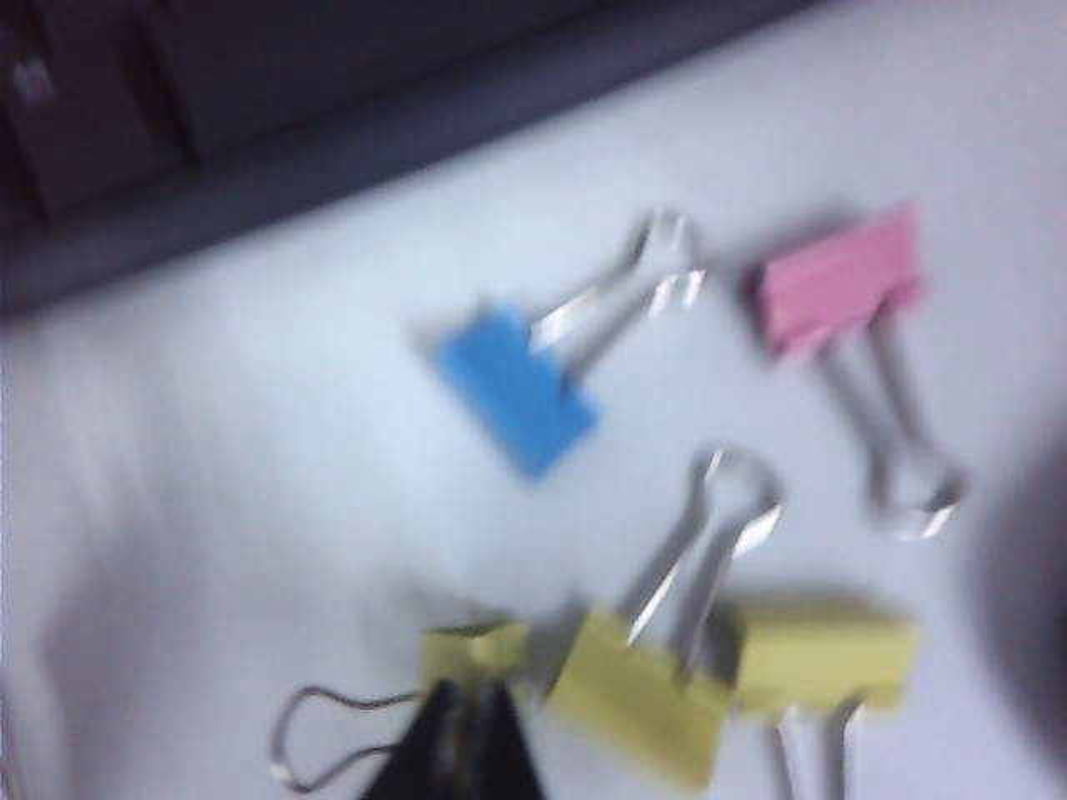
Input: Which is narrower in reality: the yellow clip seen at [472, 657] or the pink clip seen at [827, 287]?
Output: yellow clip
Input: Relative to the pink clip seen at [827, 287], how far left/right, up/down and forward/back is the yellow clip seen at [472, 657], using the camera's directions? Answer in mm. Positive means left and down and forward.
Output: +55, +56, -8
